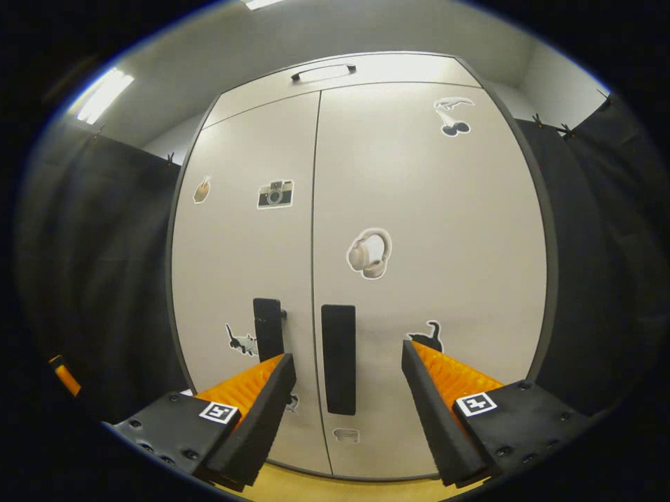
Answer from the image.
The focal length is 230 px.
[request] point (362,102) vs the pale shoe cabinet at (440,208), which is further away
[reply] Point (362,102) is further.
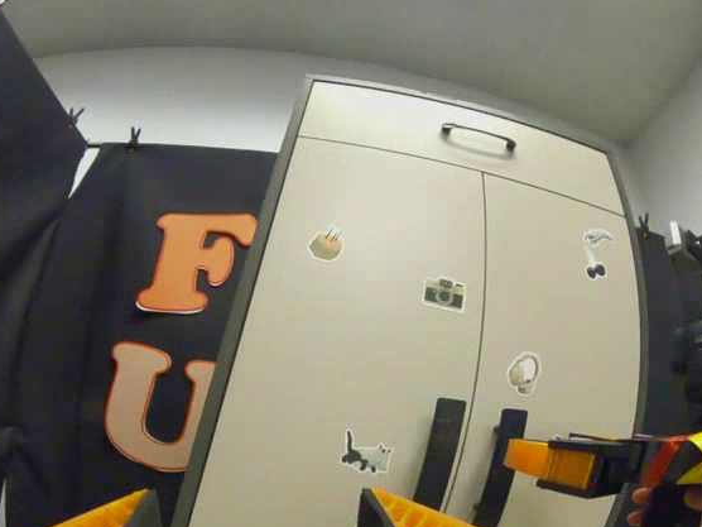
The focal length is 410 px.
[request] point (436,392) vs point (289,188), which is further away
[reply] Point (289,188) is further.
